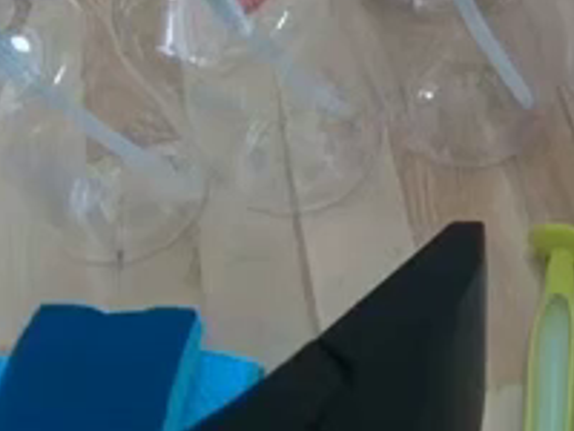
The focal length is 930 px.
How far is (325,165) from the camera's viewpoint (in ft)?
1.378

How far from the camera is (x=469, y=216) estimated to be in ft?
1.280

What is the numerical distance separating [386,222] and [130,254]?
110 millimetres

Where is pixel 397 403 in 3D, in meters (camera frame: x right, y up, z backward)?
(0.008, -0.013, -0.065)

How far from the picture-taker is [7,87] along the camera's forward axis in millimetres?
329

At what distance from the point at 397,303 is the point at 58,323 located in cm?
35.1

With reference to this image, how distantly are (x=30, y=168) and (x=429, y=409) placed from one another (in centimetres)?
30.2

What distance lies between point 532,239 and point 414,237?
0.165 feet

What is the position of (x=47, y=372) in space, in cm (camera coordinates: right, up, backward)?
(-9.2, -6.1, -40.9)

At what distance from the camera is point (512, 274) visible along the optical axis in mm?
376

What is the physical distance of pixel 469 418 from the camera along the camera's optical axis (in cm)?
9.0

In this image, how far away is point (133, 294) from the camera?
41.9cm

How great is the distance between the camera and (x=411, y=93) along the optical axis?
422 millimetres

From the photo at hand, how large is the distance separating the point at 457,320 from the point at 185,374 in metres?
0.320

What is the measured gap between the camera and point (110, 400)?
0.394 meters

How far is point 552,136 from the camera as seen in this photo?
39.5 centimetres

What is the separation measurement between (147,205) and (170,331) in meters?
0.055

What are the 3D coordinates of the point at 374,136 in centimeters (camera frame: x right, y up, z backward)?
(4.0, 3.5, -41.9)
